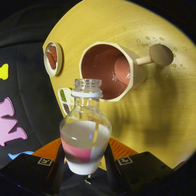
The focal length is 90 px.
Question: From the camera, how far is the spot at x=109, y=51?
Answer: The camera is 129mm from the spot at x=109, y=51.

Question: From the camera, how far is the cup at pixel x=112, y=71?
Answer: The camera is 187mm from the cup at pixel x=112, y=71.

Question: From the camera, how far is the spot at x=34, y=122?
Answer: The camera is 486mm from the spot at x=34, y=122.

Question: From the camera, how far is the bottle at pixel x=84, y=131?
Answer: The camera is 80mm from the bottle at pixel x=84, y=131.

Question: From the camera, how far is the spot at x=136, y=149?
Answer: The camera is 230mm from the spot at x=136, y=149.

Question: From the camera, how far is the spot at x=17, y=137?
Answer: The camera is 366mm from the spot at x=17, y=137.

